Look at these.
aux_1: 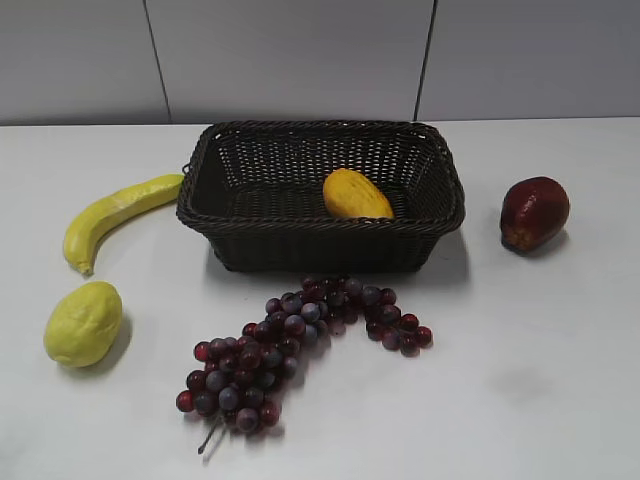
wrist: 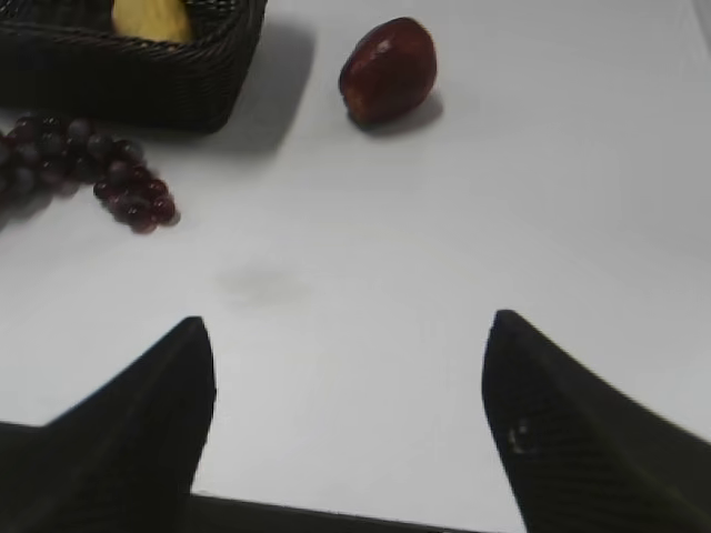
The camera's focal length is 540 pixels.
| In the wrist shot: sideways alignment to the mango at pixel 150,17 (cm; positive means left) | 15.5 |
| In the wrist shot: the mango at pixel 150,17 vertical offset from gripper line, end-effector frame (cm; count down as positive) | -5.8 |
